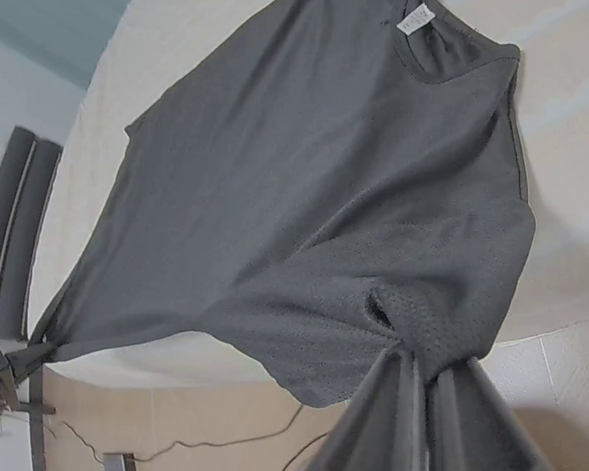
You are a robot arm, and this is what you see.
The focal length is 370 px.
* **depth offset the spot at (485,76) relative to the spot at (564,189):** 3.8 cm.
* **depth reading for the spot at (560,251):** 17.8 cm.
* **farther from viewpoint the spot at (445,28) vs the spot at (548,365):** The spot at (548,365).
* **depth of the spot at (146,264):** 46.5 cm.
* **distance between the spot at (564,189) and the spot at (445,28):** 16.3 cm.
